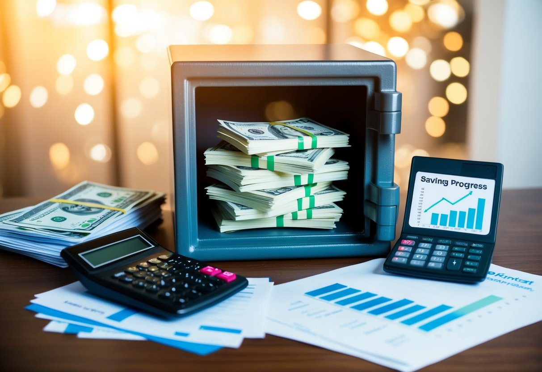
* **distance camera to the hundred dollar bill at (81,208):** 91 centimeters
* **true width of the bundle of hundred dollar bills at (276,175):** 14 centimeters
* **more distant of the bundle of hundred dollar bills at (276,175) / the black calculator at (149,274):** The bundle of hundred dollar bills
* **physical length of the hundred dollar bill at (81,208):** 16 centimeters
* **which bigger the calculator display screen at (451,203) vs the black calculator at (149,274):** The black calculator
